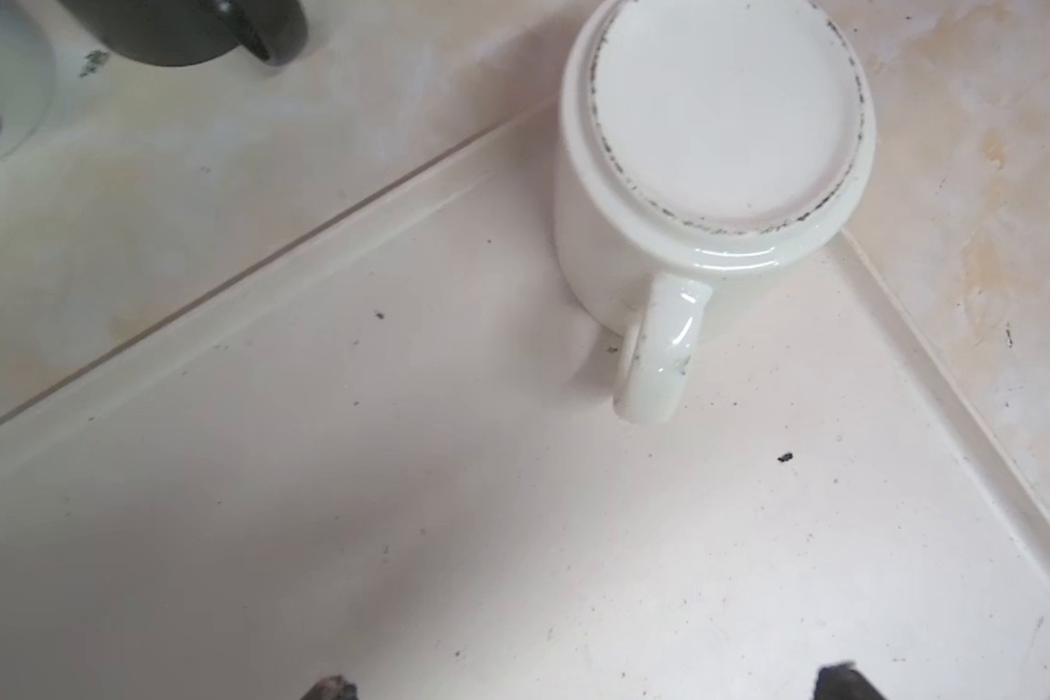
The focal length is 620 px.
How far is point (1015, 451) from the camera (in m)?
0.23
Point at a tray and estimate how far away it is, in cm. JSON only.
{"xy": [356, 601], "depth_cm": 20.3}
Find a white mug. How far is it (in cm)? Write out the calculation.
Pixel: (728, 108)
Endpoints: (564, 68), (784, 270)
Apparent span = sqrt((784 - 564)**2 + (270 - 68)**2) = 299 px
Physical span ~ 7.3 cm
Distance = focal length * physical span / apparent span = 620 * 7.3 / 299 = 15.1 cm
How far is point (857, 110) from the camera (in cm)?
15.6
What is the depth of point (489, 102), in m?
0.24
